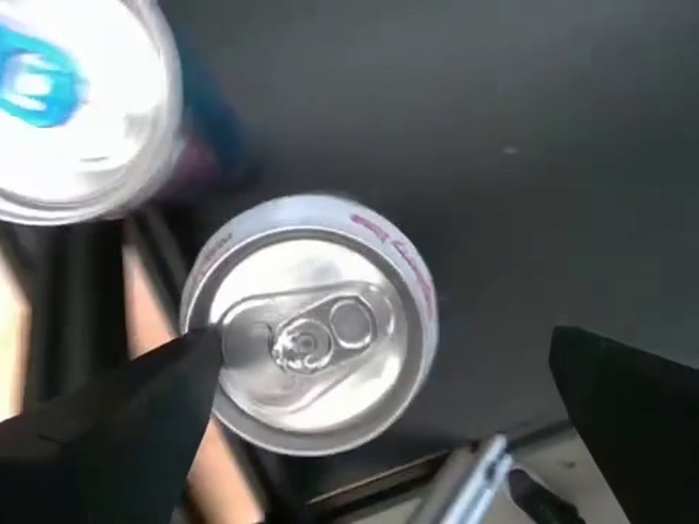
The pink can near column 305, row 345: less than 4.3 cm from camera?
no
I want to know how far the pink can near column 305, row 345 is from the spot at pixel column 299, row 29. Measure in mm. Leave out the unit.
162
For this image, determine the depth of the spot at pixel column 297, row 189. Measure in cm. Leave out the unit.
22.1
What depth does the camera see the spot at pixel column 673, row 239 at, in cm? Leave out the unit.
23.1
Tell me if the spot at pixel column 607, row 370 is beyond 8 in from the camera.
no
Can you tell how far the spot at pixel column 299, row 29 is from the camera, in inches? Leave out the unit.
8.2
